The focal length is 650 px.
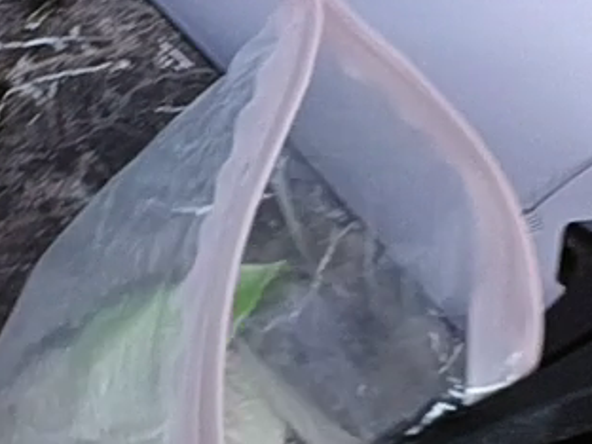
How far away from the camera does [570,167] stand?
1.967 feet

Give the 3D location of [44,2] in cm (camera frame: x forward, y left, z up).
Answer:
(56.2, 23.3, 21.1)

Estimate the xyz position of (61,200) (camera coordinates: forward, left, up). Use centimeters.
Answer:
(45.0, 16.8, 1.7)

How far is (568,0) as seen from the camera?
0.54 m

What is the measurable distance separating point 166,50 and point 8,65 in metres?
0.18

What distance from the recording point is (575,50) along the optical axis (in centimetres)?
55.5

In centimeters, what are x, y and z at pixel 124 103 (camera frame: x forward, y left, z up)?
(54.8, 14.8, 10.5)

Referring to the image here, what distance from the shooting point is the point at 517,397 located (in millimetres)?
119

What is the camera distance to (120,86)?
0.56 m

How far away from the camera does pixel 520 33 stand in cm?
57.4

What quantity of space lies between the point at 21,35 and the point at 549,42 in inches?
18.67

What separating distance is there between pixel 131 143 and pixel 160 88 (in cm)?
8.6

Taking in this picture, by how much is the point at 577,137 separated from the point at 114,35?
1.487 ft

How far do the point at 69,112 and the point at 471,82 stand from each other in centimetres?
37.5

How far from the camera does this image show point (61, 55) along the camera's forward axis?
0.54 meters

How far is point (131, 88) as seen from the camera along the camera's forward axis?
564 mm

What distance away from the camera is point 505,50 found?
0.59m
